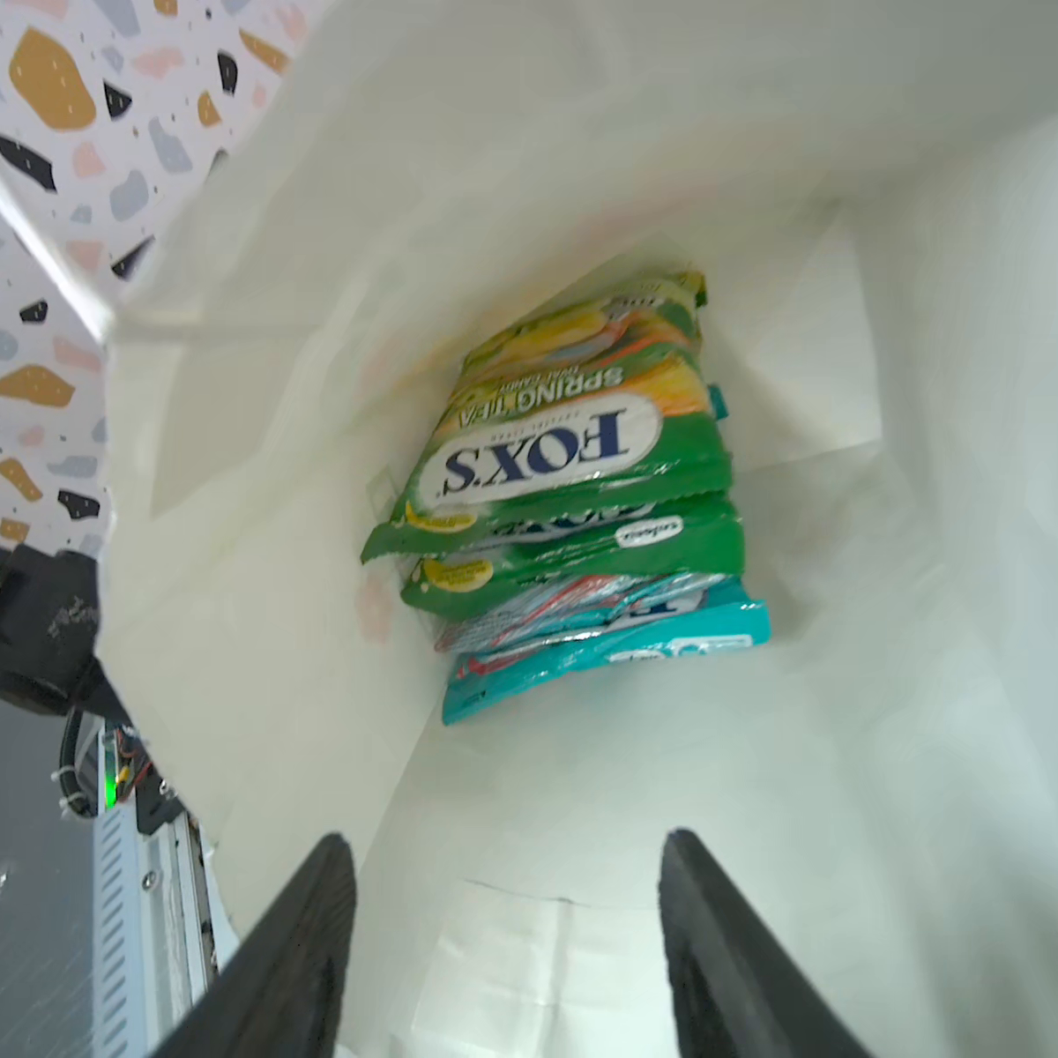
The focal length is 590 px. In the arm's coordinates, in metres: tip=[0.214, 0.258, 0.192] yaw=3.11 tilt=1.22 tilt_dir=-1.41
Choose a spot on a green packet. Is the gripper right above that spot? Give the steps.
Green packet: at (688, 538)
Spot straight below the gripper: (725, 974)
Offset right in the image: about 0.032 m (as if seen from straight overhead; perspective puts the point's pixel left of the landing spot)
Offset up in the image: about 0.113 m
Image right, in the arm's axes = (cos(yaw), sin(yaw)) = (cos(3.11), sin(3.11)) = (-1.000, 0.032)
Image up, in the arm's axes = (-sin(yaw), cos(yaw)) = (-0.032, -1.000)
Move = offset right * image right + offset up * image up = 0.032 * (-1.000, 0.032) + 0.113 * (-0.032, -1.000) = (-0.036, -0.112) m
Goal = tip + move = (0.214, 0.258) + (-0.036, -0.112) = (0.178, 0.146) m
Length of the move = sqrt((-0.036)^2 + (-0.112)^2) = 0.118 m
Lined up (within 0.02 m)? 0.118 >= 0.02, so no
